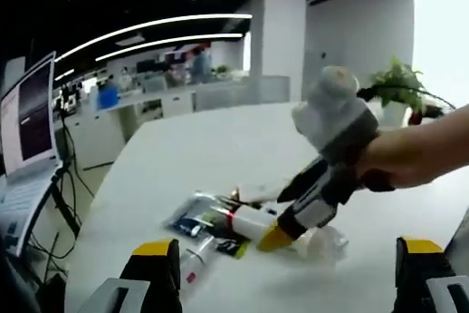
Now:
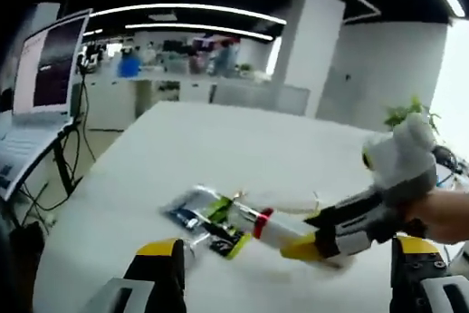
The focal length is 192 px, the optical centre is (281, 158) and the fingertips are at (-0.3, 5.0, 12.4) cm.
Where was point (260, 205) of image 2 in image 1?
[256, 198]
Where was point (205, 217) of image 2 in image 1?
[207, 221]
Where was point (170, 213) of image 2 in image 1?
[173, 226]
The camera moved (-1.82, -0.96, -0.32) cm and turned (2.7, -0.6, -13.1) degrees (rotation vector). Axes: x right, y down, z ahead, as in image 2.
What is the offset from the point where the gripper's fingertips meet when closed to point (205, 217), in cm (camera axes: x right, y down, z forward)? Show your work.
Match in image 1: (207, 221)
Lens distortion: too large to triangulate
Depth by eye ≈ 30.3 cm
Right of the camera ≈ -13.0 cm
Down from the camera ≈ 10.1 cm
From the fingertips = (right, down, depth) - fingertips = (-13.0, 10.1, 30.3) - (-0.3, 5.0, 12.4) = (-12.7, 5.1, 17.9) cm
Would closing now pinch that exact spot? no
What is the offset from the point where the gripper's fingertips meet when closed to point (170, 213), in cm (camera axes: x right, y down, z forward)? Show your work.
Match in image 1: (173, 226)
Lens distortion: too large to triangulate
Depth by eye ≈ 28.5 cm
Right of the camera ≈ -19.3 cm
Down from the camera ≈ 9.5 cm
From the fingertips = (right, down, depth) - fingertips = (-19.3, 9.5, 28.5) - (-0.3, 5.0, 12.4) = (-19.0, 4.5, 16.1) cm
Would closing now pinch that exact spot? no
